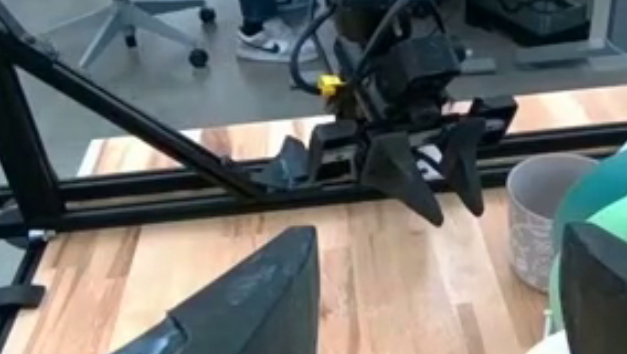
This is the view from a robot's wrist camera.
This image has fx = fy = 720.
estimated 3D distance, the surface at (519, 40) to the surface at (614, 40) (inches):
14
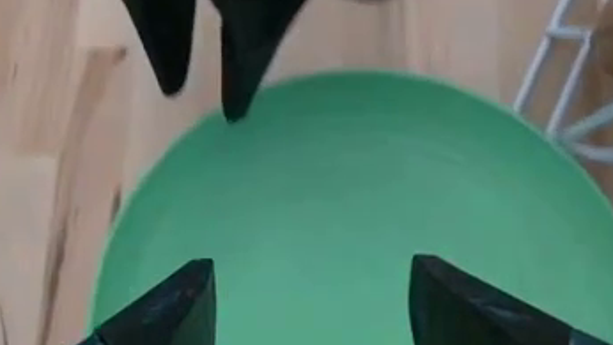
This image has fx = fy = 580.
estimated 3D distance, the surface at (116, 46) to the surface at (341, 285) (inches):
8
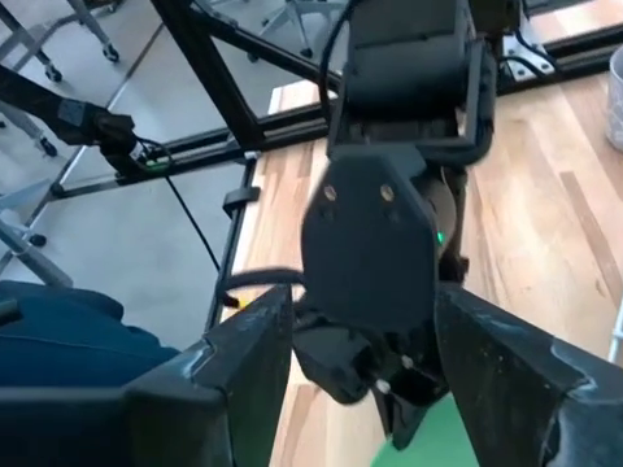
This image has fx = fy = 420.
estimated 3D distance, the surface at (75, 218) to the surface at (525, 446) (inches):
100
